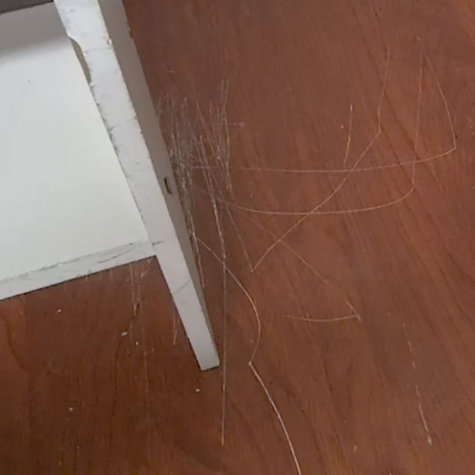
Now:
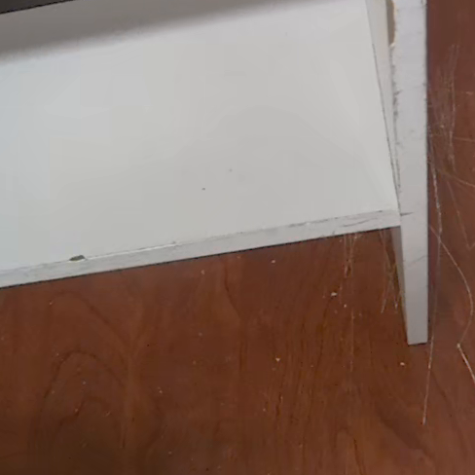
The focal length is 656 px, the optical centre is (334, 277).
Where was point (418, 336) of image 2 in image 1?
[209, 360]
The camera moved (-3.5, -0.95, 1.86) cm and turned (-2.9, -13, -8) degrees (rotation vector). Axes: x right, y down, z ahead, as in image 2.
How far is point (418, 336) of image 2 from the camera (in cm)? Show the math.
Same point in image 1: (209, 360)
Lens distortion: small, but non-square pixels can throw off triangulation
Depth by eye ≈ 34.6 cm
